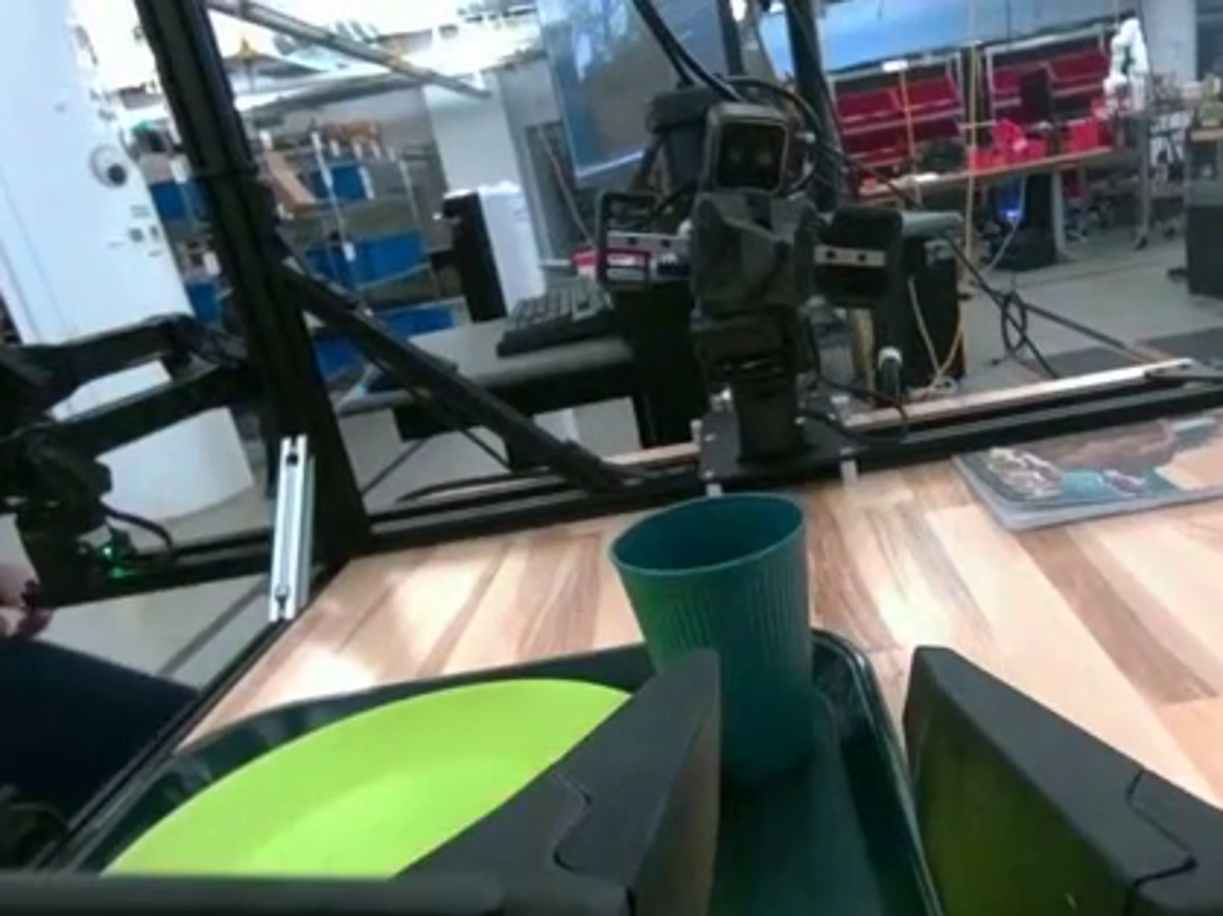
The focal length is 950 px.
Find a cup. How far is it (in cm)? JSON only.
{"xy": [716, 593], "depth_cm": 37.5}
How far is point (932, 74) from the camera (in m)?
4.45
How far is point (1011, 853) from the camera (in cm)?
7.4
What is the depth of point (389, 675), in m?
0.59
